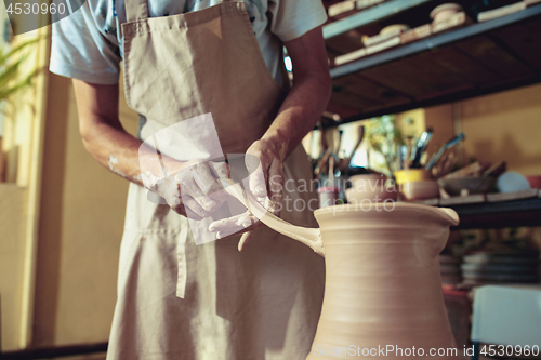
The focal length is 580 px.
> 7.4 cm: is the ceramic jug located at (x=378, y=279) wider than that? Write 1 for yes and 0 for no.
1
> Report the depth value at the ceramic jug located at (x=378, y=279). (in centimeters)
about 64.2 cm
